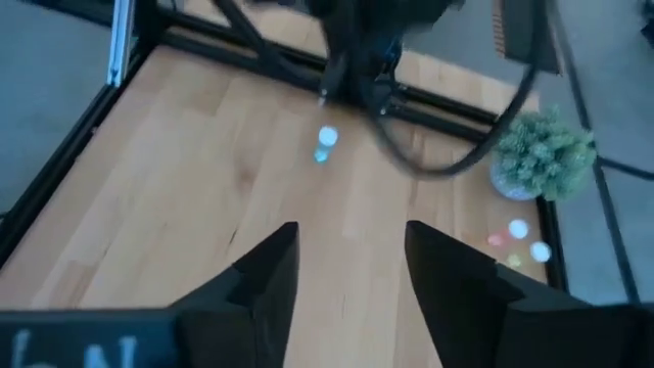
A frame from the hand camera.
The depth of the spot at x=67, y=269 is 38.0 centimetres.
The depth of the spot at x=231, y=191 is 46.7 centimetres.
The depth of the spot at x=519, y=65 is 215.6 centimetres.
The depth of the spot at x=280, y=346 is 7.7 centimetres.
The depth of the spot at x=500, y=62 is 212.4 centimetres.
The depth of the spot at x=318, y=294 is 42.9 centimetres.
